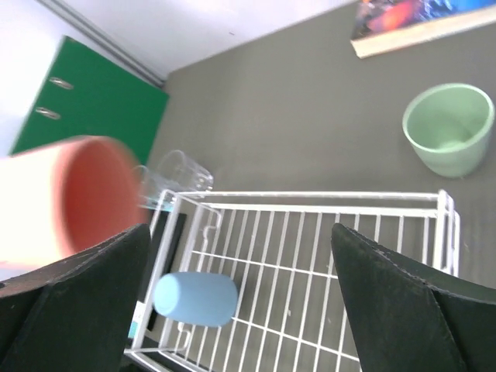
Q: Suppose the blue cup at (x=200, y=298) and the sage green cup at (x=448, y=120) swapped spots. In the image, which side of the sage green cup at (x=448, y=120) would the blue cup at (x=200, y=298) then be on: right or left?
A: Right.
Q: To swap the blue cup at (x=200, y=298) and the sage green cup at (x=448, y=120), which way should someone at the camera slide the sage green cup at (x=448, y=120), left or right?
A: Left.
